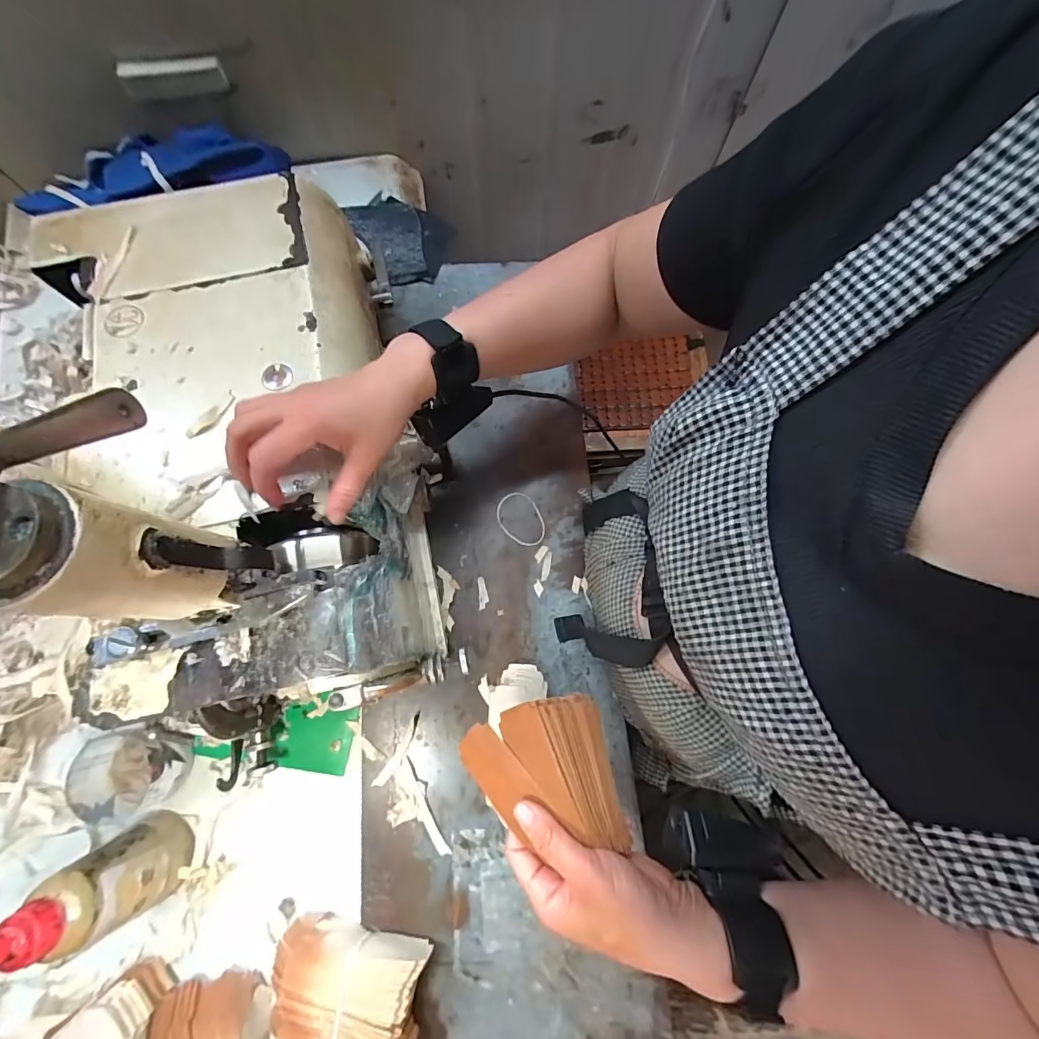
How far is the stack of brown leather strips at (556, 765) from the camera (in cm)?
30.0
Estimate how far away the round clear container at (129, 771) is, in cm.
38.2
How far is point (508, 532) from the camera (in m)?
0.470
